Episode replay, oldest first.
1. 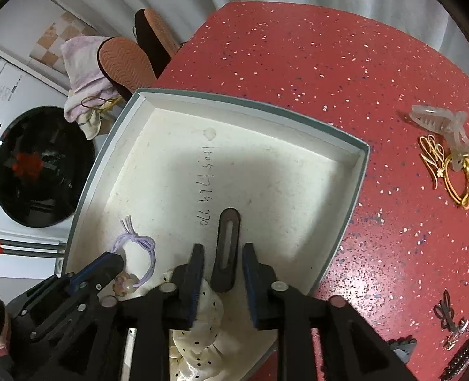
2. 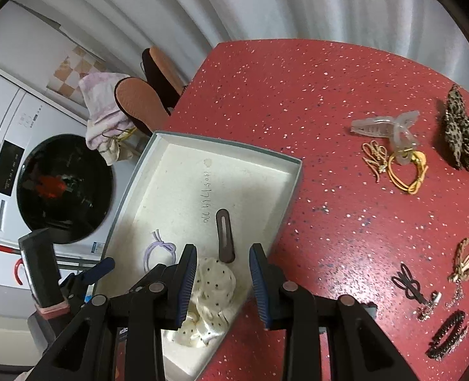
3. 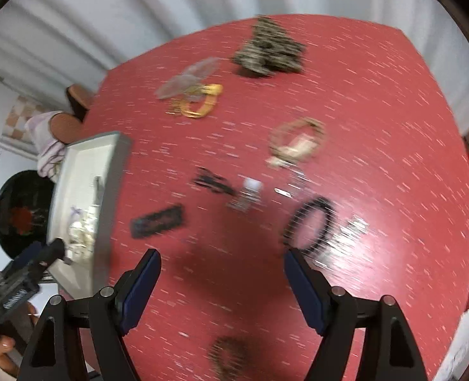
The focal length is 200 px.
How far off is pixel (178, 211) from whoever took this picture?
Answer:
~209 mm
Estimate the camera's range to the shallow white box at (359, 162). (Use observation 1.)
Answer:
~96 mm
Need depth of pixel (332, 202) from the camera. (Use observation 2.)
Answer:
~173 mm
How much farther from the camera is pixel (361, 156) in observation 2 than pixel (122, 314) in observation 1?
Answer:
116 mm
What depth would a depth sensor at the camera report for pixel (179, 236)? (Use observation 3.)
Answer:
~206 mm
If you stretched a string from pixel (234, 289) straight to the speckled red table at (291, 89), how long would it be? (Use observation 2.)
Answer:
~252 mm
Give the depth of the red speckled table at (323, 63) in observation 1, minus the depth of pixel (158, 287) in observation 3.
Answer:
-51 mm
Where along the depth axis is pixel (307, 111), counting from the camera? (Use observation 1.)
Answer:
~141 mm
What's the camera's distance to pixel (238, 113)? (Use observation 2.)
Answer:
~252 mm
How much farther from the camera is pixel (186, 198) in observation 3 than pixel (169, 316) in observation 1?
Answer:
154 mm
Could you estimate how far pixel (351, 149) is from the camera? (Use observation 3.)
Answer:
~174 mm
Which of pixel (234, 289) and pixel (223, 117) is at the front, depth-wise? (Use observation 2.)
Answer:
pixel (234, 289)
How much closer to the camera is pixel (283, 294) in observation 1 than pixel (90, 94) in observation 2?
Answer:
337 mm
